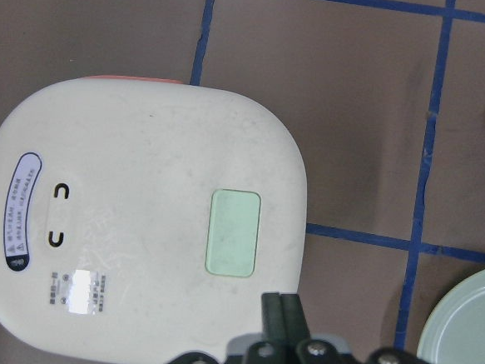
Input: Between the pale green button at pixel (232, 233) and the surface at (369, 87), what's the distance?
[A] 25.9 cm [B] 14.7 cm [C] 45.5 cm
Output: A
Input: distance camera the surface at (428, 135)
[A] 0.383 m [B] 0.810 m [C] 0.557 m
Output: A
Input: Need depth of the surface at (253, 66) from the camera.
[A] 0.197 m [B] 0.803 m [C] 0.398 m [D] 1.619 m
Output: C
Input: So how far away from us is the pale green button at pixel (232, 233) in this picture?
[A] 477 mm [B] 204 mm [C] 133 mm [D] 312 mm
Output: B
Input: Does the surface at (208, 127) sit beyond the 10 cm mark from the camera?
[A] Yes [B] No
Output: A
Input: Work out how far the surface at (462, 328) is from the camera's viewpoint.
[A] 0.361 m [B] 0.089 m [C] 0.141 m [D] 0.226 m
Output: A
